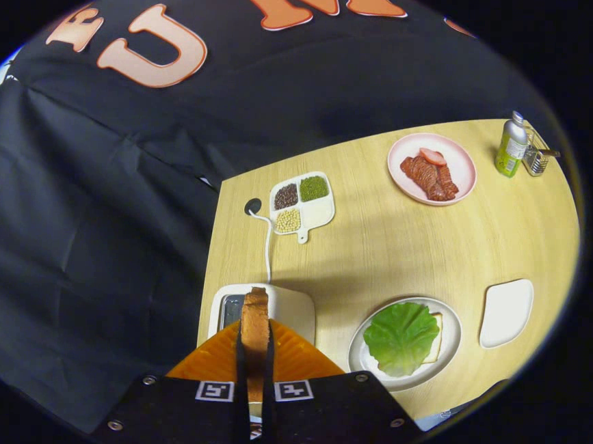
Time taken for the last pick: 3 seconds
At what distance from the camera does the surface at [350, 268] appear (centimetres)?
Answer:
41.8 centimetres.
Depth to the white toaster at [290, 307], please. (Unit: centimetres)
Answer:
30.0 centimetres.
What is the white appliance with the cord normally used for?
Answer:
Toasting bread
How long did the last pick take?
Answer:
3 seconds
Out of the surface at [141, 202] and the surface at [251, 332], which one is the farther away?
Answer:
The surface at [141, 202].
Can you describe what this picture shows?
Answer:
A gripper holds a browned slice over a white appliance on a table set with a plate of lettuce and bread, a pink plate of meat, a divided dish, a bottle and an empty white tray, with dark cloth behind.
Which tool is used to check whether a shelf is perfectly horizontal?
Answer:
A spirit level
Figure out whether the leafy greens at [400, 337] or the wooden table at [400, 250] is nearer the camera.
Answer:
The leafy greens.
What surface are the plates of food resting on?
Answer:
They are on a light wooden table.
